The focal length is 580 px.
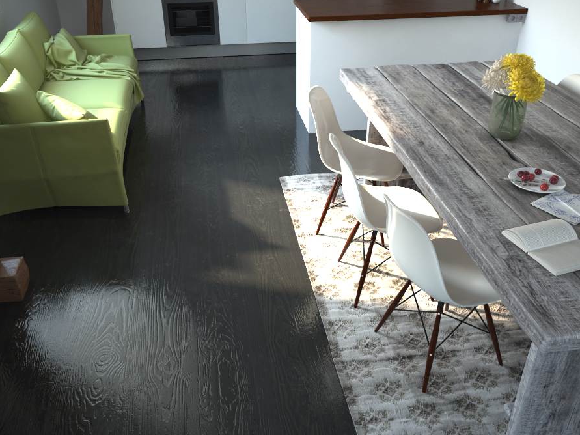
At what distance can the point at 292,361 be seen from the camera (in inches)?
98.4

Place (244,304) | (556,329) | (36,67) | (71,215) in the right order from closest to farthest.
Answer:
(556,329) < (244,304) < (71,215) < (36,67)

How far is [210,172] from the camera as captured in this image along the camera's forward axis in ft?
13.3

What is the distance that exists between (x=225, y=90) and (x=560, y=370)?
4.32m

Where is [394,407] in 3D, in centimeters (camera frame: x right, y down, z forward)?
(41, 75, 228)

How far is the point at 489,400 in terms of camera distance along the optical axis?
2303 millimetres

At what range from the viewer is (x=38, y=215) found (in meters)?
3.55

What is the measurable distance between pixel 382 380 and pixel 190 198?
6.14ft

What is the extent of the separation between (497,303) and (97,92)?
119 inches

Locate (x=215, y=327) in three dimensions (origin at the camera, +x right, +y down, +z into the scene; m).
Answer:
(-0.34, 0.51, 2.68)

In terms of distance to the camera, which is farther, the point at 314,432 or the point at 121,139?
the point at 121,139

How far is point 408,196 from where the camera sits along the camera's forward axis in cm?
288

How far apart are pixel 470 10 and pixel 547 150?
88.0 inches

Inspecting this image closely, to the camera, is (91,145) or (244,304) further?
(91,145)

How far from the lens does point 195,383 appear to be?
2392 millimetres

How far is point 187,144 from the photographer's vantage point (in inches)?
176

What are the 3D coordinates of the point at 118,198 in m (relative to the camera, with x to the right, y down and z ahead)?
(-1.05, -0.12, 3.53)

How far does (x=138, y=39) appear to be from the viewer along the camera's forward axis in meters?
6.26

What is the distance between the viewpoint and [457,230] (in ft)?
6.53

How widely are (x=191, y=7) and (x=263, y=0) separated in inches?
30.7

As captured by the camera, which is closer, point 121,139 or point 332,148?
point 332,148

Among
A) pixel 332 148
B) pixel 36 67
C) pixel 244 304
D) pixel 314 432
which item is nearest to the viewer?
pixel 314 432

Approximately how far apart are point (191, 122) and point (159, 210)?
4.82 ft
